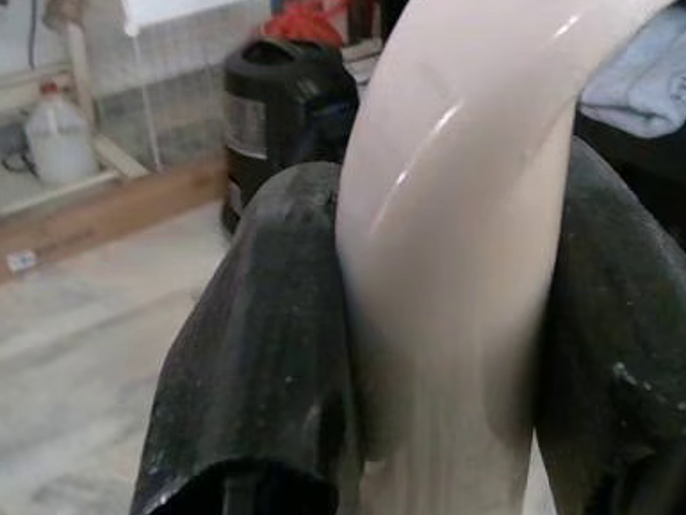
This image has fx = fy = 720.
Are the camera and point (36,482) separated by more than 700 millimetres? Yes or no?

yes

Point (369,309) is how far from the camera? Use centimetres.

6.6 centimetres

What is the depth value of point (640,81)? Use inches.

37.7 inches

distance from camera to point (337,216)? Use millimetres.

72 millimetres

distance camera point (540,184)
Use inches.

2.4 inches

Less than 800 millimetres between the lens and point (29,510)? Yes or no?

no

